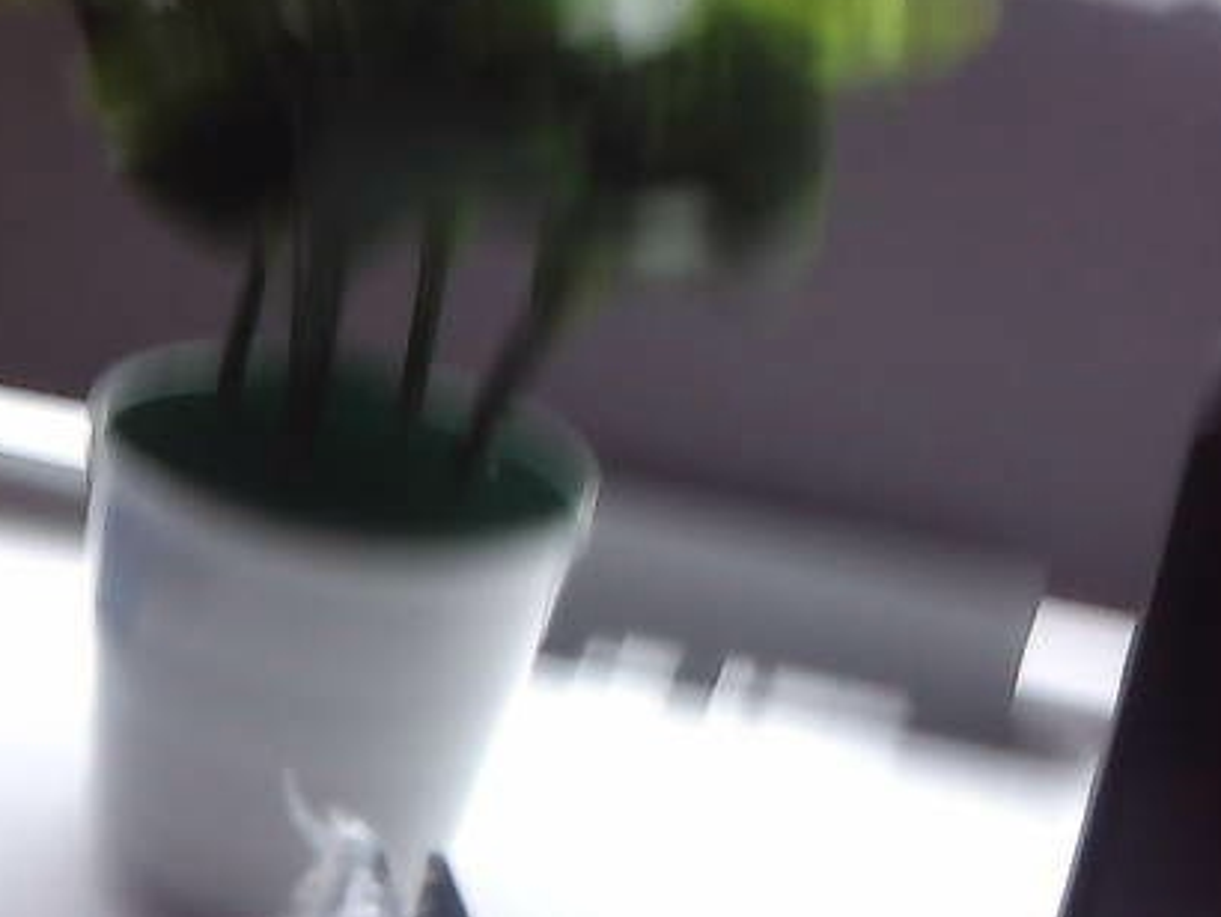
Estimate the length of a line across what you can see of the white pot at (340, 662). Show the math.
True span ≈ 12.1 cm
Edge pixels: (98, 620), (500, 705)
Span in pixels = √((500 − 98)² + (705 − 620)²) = 411 px
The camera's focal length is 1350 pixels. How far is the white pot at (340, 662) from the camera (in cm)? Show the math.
Distance from the camera = focal length × true span / span in pixels = 1350 × 12.1 / 411 = 39.7 cm
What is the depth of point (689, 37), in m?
0.337
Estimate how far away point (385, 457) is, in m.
0.446
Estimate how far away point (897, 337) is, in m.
0.699
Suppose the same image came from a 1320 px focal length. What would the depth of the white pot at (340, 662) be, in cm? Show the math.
Distance from the camera = focal length × true span / span in pixels = 1320 × 12.1 / 411 = 38.9 cm
